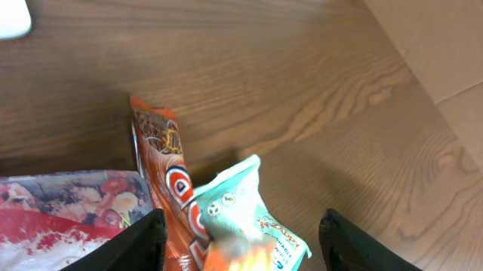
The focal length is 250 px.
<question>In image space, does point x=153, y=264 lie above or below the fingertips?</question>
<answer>below</answer>
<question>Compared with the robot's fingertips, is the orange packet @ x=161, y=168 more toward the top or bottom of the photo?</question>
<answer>top</answer>
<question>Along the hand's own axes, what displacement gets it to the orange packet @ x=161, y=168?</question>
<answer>left: 2.6 inches, down: 1.5 inches, forward: 3.8 inches</answer>
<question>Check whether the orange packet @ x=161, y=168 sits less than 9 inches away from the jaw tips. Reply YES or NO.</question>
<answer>YES</answer>
